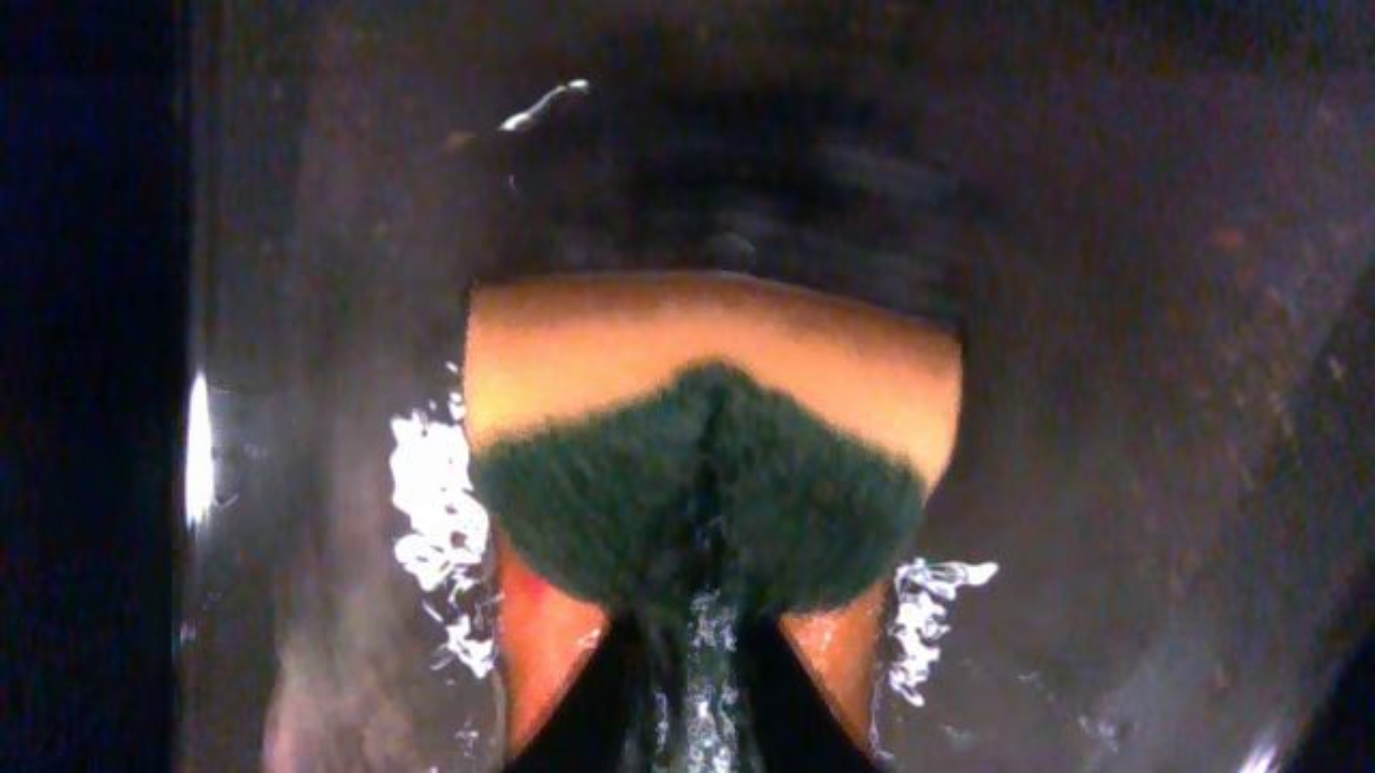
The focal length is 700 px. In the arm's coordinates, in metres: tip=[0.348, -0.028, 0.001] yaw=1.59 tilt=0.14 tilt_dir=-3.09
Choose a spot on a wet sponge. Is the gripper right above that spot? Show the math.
Wet sponge: pixel (710, 484)
Going straight down, the gripper lands at: (687, 583)
Offset right in the picture ≈ 0.003 m
Offset up in the picture ≈ 0.029 m
Picture right, in the arm's axes = (cos(yaw), sin(yaw)) = (cos(1.59), sin(1.59)) = (-0.019, 1.000)
Picture up, in the arm's axes = (-sin(yaw), cos(yaw)) = (-1.000, -0.019)
Move = offset right × picture right + offset up × picture up = 0.003 × (-0.019, 1.000) + 0.029 × (-1.000, -0.019) = (-0.029, 0.002) m
New position = tip + move = (0.348, -0.028) + (-0.029, 0.002) = (0.319, -0.026) m
Distance to move = √((-0.029)² + 0.002²) = 0.029 m
Lined up (within 0.02 m)? 0.029 ≥ 0.02, so no
